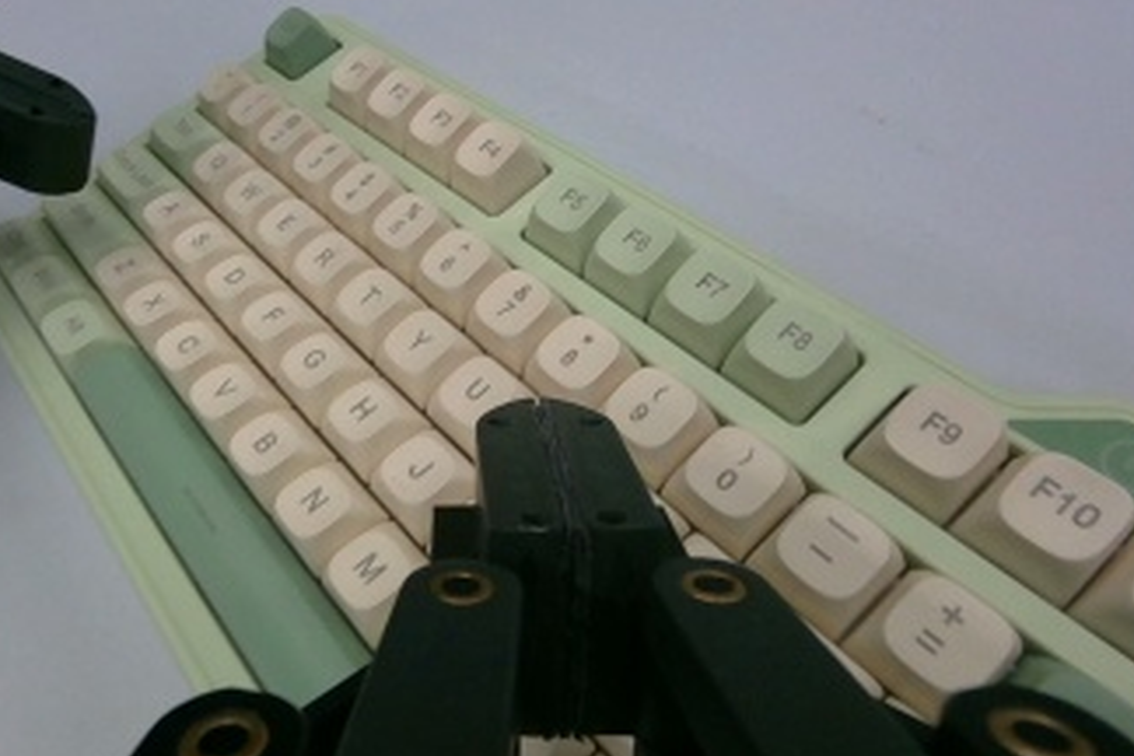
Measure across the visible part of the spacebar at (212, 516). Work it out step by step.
Physical size ~ 1.8 cm
Edge pixels: (171, 544), (247, 494)
Apparent size = sqrt((247 - 171)**2 + (544 - 494)**2) = 91 px
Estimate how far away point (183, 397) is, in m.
0.172
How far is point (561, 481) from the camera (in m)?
0.085
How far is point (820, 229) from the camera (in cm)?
19.9
